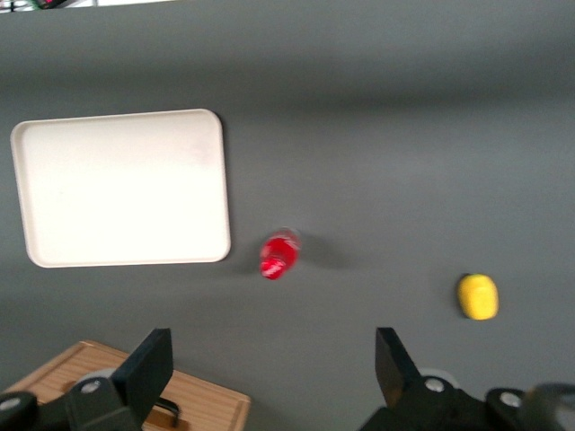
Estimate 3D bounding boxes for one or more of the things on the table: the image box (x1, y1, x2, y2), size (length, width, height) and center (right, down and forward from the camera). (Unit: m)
- red bottle: [260, 228, 301, 280]; [0.049, 0.041, 0.182]; [-0.006, 0.046, 0.524] m
- yellow oval object: [458, 274, 499, 321]; [0.074, 0.056, 0.043]; [0.322, 0.135, 0.585] m

